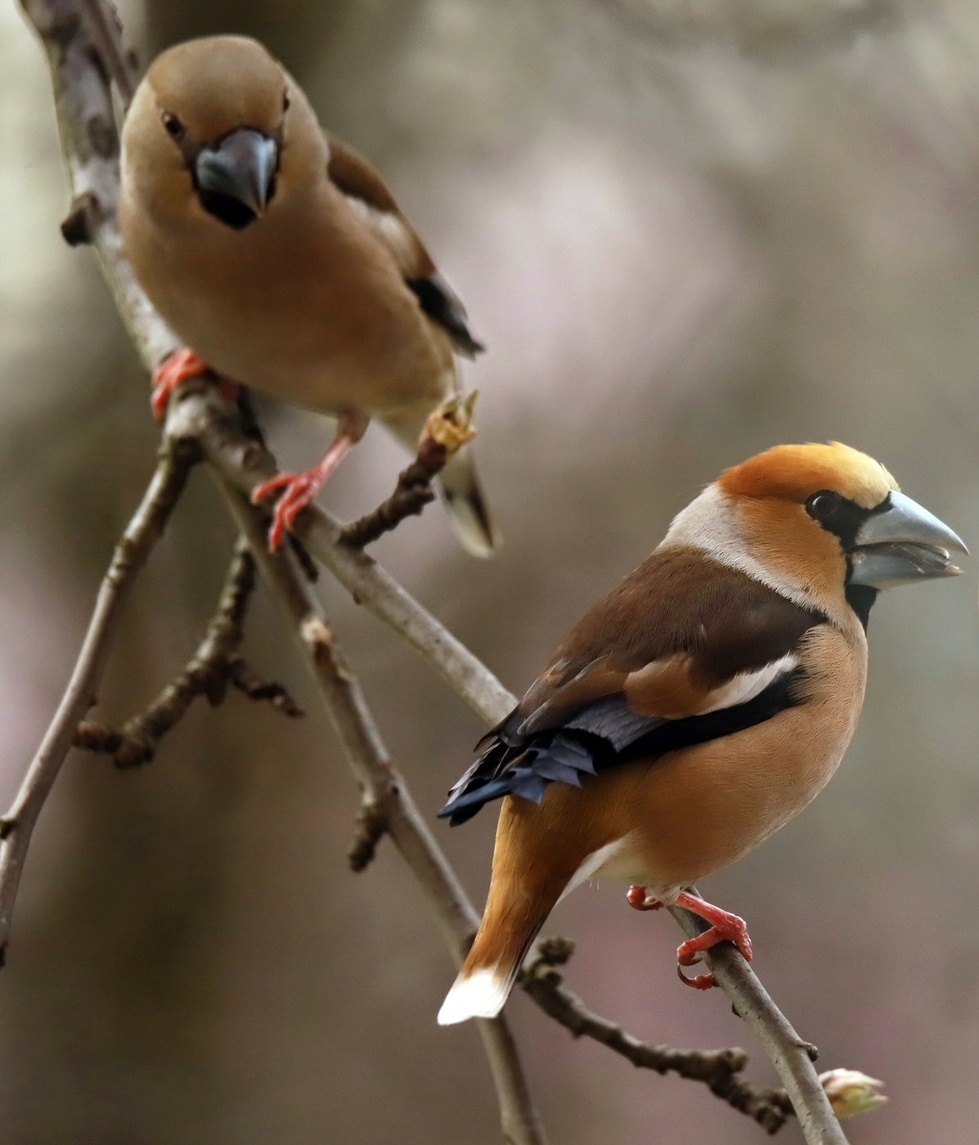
Comparing how far the surface at (x=906, y=300) and the hawfinch bird @ (x=695, y=700) are from the camera, the farther is the surface at (x=906, y=300).
In the real scene, the hawfinch bird @ (x=695, y=700) and the surface at (x=629, y=621) are separated by 0.9 inches, point to point.
The surface at (x=527, y=628) appears at a camera distance of 23.8 inches.
In this image, the depth of the surface at (x=629, y=621) is roughly 16.7 inches.
